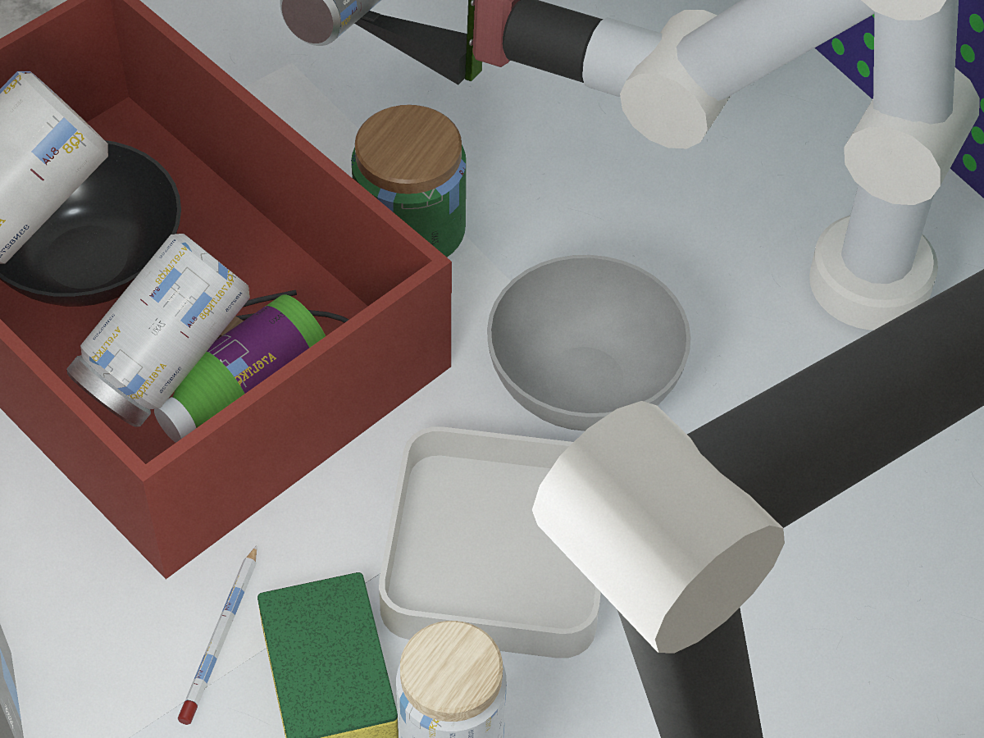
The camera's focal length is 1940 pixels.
The distance separating the surface at x=452, y=84 and the tray seen at x=482, y=545 is roughly 44 cm.
The distance separating the bowl seen at x=99, y=234 and the jar seen at x=416, y=170 is roughly 26 cm.
The distance separating the surface at x=274, y=448 and the surface at x=587, y=10 is roughly 54 cm.
The distance separating the surface at x=417, y=629 and the surface at x=314, y=200 is roughly 33 cm.
The distance separating the surface at x=575, y=585 and the surface at x=500, y=566 is roughly 5 cm.
The picture puts the jar seen at x=416, y=170 at a depth of 138 cm.
In this image, the depth of the surface at x=274, y=448 is roughly 129 cm.
The bowl seen at x=99, y=234 is at a depth of 146 cm.
